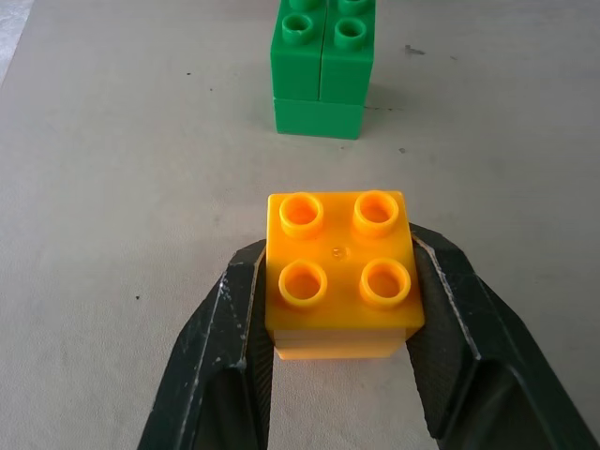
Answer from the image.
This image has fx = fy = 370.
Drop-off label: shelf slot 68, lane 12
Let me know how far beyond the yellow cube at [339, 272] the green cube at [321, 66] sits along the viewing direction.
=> The depth gap between the yellow cube at [339, 272] and the farther green cube at [321, 66] is 0.034 meters.
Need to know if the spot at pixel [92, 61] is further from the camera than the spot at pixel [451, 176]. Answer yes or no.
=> yes
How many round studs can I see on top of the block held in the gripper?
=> There are four studs on top of the held block.
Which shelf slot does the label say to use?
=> The label says to use shelf slot 68.
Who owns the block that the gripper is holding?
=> Can't tell from the photo.
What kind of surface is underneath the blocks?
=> A plain, greyish flat surface with a few dark specks.
